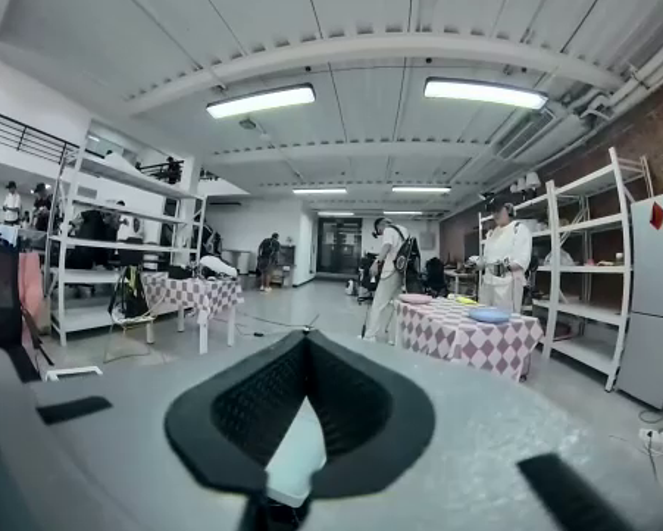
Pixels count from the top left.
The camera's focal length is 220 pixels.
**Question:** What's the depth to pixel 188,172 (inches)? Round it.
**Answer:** 120

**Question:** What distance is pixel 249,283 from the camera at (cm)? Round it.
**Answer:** 573

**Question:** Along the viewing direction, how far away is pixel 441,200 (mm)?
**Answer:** 5122

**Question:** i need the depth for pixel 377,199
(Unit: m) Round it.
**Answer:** 5.34

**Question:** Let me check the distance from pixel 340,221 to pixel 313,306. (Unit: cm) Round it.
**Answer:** 275

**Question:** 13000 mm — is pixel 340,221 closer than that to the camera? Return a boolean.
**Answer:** True

